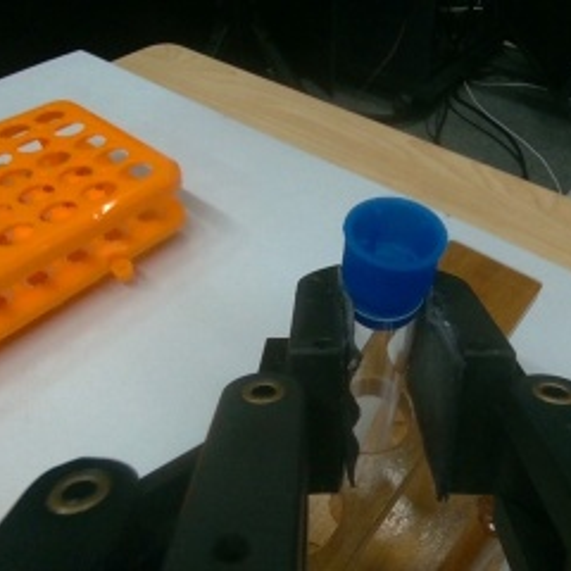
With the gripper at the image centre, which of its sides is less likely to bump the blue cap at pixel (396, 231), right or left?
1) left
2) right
1
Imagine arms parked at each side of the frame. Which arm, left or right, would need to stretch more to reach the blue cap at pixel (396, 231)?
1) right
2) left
2
